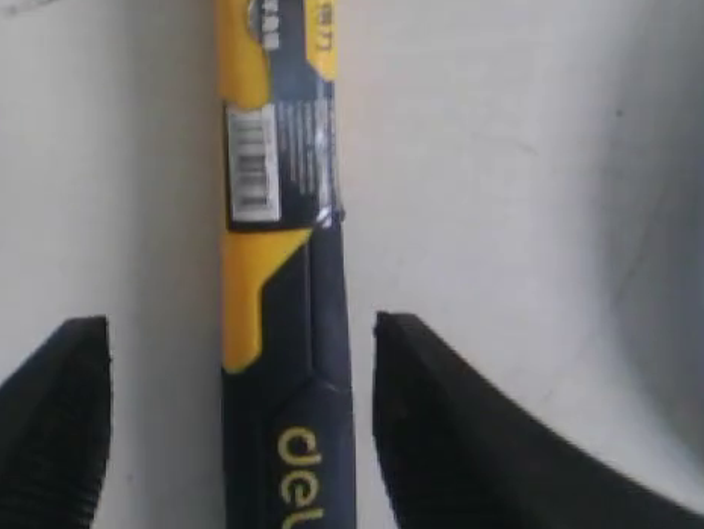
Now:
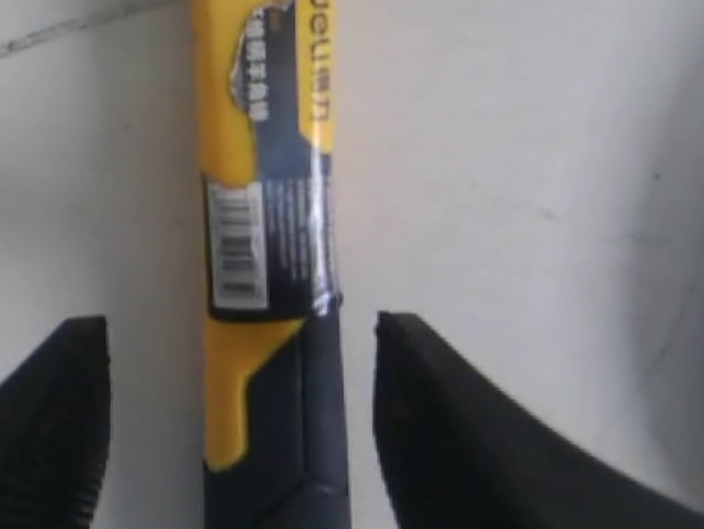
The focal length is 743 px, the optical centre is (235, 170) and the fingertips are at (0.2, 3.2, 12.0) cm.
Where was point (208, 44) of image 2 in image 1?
out of view
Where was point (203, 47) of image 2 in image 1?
out of view
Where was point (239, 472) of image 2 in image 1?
[254, 372]
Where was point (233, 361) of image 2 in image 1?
[249, 269]
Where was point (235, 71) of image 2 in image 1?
[251, 6]
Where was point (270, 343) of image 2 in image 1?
[281, 251]
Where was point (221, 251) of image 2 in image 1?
[238, 168]
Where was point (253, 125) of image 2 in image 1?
[267, 53]
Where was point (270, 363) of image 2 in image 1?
[281, 269]
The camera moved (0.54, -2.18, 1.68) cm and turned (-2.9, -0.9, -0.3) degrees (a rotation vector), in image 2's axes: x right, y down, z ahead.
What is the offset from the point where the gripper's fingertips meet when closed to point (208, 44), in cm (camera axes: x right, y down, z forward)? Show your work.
Same point in image 1: out of view, so can't triangulate
Depth by eye ≈ 12.1 cm
Right of the camera = (x - centre x) * depth / focal length = (208 - 235) * 12.1 / 743 = -0.4 cm
Down from the camera = (y - centre y) * depth / focal length = (44 - 170) * 12.1 / 743 = -2.1 cm
From the fingertips = (right, down, depth) - fingertips = (-0.4, -2.1, 12.1) - (0.2, 3.2, 12.0) = (-0.6, -5.3, 0.1) cm
Would closing now pinch that exact spot? no
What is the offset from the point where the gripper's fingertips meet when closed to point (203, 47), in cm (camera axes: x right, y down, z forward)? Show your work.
Same point in image 1: out of view, so can't triangulate
Depth by eye ≈ 12.2 cm
Right of the camera = (x - centre x) * depth / focal length = (203 - 235) * 12.2 / 743 = -0.5 cm
Down from the camera = (y - centre y) * depth / focal length = (47 - 170) * 12.2 / 743 = -2.0 cm
From the fingertips = (right, down, depth) - fingertips = (-0.5, -2.0, 12.2) - (0.2, 3.2, 12.0) = (-0.7, -5.2, 0.2) cm
Would closing now pinch that exact spot? no
